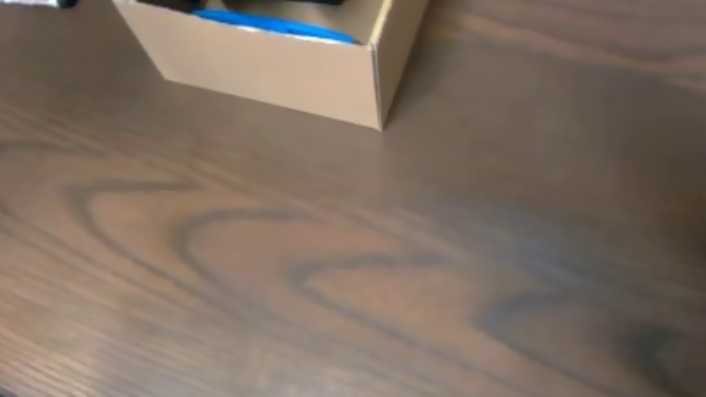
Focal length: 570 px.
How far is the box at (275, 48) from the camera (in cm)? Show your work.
True size ≈ 19.7 cm
Endpoints: (145, 48), (409, 48)
Size in the image = 409 - 145 = 264 px
Distance = focal length × true size / size in the image = 570 × 19.7 / 264 = 42.5 cm
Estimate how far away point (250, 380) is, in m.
0.40
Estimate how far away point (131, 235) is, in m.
0.44
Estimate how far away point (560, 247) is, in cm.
39.0
